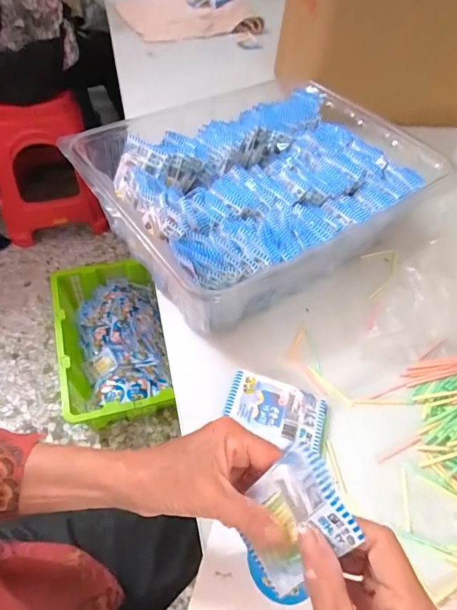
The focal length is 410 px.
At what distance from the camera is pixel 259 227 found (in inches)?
20.31

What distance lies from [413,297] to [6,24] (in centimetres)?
101.0

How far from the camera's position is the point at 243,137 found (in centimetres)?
62.2

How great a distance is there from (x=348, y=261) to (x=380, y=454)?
0.916ft

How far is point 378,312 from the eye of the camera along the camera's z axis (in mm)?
551

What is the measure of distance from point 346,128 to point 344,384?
0.41m

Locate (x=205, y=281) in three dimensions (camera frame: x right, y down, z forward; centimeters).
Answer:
(-2.5, -2.6, 44.4)

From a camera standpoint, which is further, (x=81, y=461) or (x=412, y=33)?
(x=412, y=33)

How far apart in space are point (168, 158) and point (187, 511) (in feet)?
1.50

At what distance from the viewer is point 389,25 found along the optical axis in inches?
29.00

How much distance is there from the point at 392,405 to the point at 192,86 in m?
0.92

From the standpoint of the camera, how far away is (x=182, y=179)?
59.5 centimetres

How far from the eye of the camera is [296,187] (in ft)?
1.89

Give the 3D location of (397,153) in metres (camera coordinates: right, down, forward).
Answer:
(0.253, -0.229, 0.624)

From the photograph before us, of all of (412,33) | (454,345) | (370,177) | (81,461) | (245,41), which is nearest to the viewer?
(81,461)

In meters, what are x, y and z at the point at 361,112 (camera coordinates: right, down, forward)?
(0.205, -0.298, 0.637)

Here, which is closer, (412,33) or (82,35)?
(412,33)

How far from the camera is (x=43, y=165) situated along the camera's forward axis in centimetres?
118.5

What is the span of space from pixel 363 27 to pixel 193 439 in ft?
2.65

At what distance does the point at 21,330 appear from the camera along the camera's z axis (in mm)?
1192

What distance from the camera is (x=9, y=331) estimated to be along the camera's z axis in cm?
119.0

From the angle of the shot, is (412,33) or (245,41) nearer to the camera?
(412,33)

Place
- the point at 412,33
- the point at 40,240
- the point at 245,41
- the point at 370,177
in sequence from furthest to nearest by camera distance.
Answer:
1. the point at 40,240
2. the point at 245,41
3. the point at 412,33
4. the point at 370,177
